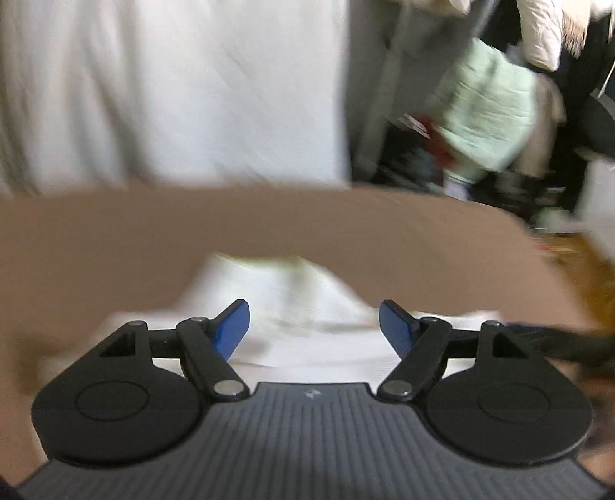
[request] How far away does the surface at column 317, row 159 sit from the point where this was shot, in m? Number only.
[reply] 0.66
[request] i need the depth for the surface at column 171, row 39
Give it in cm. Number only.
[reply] 39
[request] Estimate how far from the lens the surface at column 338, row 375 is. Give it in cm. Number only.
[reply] 26
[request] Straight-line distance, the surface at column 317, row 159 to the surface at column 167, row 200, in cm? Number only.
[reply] 38
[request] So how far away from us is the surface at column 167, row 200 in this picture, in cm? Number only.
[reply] 41
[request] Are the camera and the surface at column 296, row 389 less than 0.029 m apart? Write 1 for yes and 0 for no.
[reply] 0
